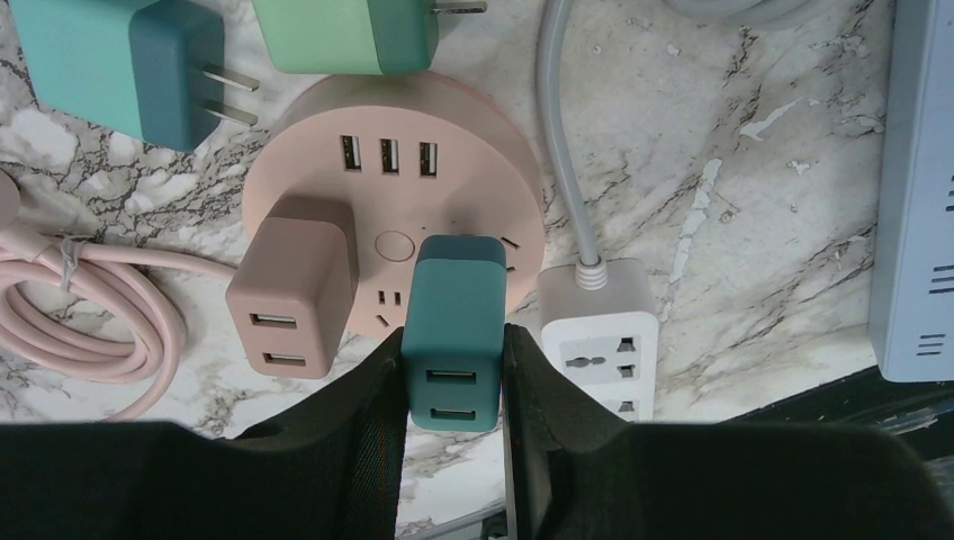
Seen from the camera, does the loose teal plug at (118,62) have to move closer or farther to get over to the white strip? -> farther
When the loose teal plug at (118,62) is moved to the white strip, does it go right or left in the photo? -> right
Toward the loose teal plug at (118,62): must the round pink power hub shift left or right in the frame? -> left
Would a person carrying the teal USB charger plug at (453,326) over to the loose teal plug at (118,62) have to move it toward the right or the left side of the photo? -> left
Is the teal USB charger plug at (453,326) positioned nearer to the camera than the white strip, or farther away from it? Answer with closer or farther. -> closer
